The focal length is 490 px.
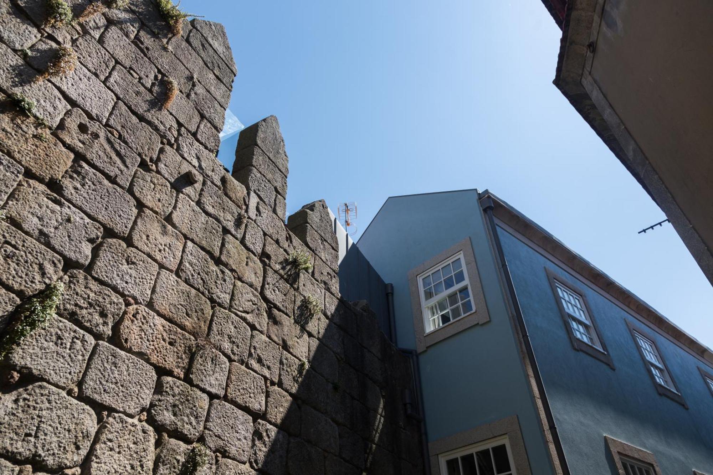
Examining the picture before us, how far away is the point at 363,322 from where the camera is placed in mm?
5195

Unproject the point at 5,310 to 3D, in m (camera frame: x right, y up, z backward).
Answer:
(-1.60, -0.33, -2.22)

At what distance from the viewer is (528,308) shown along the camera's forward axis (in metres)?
6.99

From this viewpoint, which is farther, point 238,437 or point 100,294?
point 238,437

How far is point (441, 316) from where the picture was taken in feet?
24.4

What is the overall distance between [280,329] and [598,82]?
4.38 m

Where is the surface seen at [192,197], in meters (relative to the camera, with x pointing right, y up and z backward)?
(-1.19, 0.29, -3.53)

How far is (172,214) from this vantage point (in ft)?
10.8

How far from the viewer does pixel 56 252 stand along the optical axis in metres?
2.50

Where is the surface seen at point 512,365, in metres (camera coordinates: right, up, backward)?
(1.96, -1.61, -6.13)

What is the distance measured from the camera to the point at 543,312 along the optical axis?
7.29 m

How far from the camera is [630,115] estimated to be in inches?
190

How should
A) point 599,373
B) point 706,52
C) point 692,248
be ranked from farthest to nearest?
point 599,373
point 692,248
point 706,52

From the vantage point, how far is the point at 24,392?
2164 mm

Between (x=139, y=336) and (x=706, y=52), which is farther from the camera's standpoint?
(x=706, y=52)

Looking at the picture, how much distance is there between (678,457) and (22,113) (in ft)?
32.3

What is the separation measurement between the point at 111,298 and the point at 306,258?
205cm

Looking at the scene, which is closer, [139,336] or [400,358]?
[139,336]

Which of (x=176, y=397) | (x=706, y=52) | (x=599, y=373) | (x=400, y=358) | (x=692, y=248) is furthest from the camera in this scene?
(x=599, y=373)

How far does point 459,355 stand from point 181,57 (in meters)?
5.07

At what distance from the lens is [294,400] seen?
12.4ft

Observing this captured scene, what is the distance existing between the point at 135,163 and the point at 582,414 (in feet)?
20.2

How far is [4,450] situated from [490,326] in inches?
223
